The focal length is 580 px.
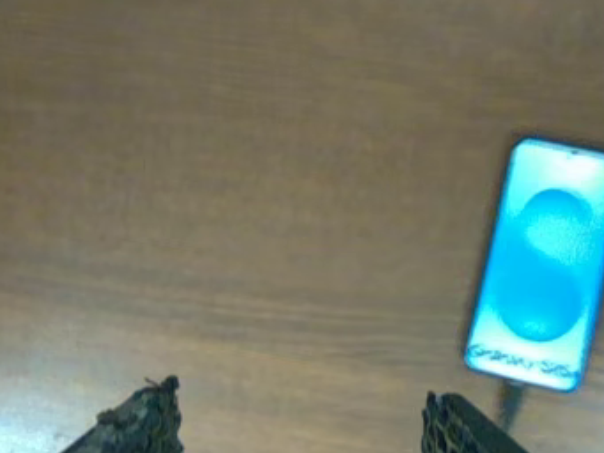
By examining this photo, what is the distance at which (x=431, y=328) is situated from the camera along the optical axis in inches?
15.44

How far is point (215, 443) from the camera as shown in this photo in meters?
0.410

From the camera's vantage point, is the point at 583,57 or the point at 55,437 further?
the point at 55,437

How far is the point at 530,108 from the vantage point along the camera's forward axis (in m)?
0.386

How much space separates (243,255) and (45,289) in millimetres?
151

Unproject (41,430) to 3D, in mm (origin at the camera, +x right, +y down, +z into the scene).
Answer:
(-191, 150, 427)

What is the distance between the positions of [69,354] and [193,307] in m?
0.100

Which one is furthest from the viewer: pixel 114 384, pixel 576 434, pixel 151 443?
pixel 114 384

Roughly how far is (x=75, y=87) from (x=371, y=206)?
0.774 feet

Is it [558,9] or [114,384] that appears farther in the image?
[114,384]

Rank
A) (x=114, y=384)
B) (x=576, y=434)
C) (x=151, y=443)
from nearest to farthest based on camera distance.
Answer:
1. (x=151, y=443)
2. (x=576, y=434)
3. (x=114, y=384)

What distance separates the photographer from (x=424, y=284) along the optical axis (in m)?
0.393

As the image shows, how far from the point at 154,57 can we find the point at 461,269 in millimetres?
267

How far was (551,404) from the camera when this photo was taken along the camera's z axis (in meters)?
0.382

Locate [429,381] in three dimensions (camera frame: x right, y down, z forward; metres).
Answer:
(0.087, 0.106, 0.392)

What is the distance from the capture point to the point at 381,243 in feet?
1.304

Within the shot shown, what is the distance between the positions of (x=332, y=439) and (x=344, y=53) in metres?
0.270

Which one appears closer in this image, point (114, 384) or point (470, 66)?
point (470, 66)

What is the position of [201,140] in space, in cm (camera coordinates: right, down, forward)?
(-7.2, -6.2, 41.5)

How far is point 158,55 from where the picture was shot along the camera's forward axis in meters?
0.420

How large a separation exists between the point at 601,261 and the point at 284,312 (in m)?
0.213

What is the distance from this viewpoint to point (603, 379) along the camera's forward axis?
37.8 centimetres

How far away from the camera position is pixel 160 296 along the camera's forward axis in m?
0.417
